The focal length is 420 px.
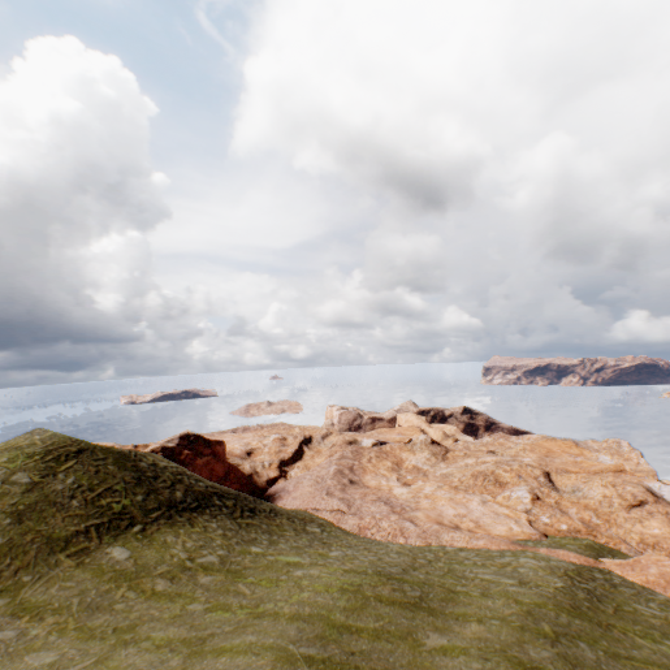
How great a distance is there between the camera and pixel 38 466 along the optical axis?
23670mm

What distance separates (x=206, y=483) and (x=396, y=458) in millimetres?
33379

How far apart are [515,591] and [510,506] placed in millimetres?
20081

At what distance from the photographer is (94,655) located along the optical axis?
1265 centimetres

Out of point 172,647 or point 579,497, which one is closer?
point 172,647

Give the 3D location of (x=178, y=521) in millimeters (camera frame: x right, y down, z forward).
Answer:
(-8810, 10879, 23581)

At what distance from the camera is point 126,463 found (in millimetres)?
26666

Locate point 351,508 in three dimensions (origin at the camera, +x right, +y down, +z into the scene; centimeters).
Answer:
(162, 1635, 3732)

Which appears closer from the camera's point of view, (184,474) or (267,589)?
(267,589)

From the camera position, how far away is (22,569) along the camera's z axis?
17.7m

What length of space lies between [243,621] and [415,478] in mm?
38304

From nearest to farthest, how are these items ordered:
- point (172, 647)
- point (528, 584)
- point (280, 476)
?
point (172, 647)
point (528, 584)
point (280, 476)

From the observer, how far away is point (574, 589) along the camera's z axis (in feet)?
63.6

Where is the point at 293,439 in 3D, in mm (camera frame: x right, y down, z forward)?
(-7086, 19084, 72052)

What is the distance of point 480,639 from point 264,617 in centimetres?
755

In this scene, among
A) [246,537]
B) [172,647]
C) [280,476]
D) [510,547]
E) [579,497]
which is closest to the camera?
[172,647]

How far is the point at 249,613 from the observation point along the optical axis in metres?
15.1

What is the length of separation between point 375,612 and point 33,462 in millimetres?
20749

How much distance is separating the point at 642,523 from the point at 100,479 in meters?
42.5

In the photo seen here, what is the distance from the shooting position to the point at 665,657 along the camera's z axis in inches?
529

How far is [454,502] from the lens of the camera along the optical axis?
37.7 meters

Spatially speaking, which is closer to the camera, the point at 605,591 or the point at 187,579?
the point at 187,579

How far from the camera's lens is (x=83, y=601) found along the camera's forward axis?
16.2m
